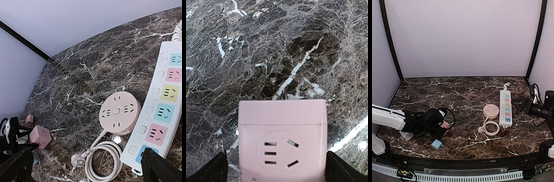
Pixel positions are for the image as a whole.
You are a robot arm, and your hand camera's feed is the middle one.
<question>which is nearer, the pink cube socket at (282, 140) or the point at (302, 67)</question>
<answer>pink cube socket at (282, 140)</answer>
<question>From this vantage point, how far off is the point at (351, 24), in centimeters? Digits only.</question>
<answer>14.8</answer>
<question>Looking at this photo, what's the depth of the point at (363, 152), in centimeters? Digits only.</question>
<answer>11.7</answer>
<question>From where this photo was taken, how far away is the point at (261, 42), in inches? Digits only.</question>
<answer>6.2</answer>
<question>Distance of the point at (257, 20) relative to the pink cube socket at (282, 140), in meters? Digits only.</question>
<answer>0.160</answer>
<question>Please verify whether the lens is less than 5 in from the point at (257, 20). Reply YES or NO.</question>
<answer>NO</answer>
